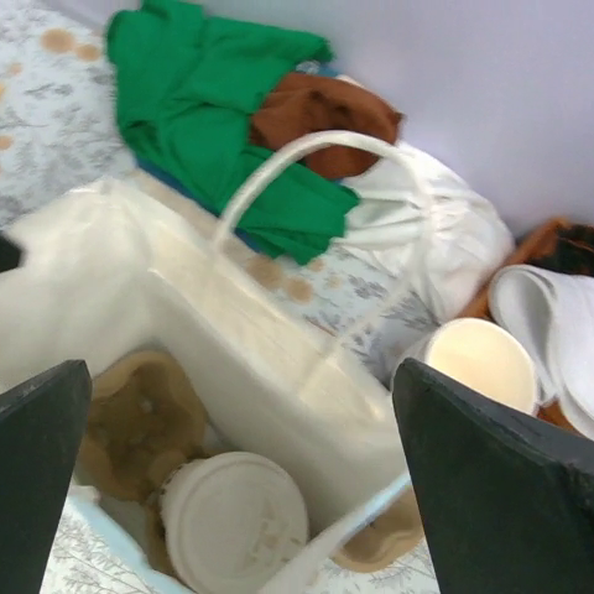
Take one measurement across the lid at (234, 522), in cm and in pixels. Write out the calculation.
True size: about 8.7 cm
Edges: (165, 525), (306, 520)
Size in pixels = sqrt((306 - 165)^2 + (525 - 520)^2) = 141 px
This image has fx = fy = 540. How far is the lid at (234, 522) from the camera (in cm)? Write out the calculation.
Depth = focal length * true size / size in pixels = 540 * 8.7 / 141 = 33.3 cm
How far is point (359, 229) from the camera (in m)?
0.573
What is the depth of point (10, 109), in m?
0.601
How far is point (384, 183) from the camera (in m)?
0.570
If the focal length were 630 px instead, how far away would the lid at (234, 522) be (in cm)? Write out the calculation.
Depth = focal length * true size / size in pixels = 630 * 8.7 / 141 = 38.9 cm
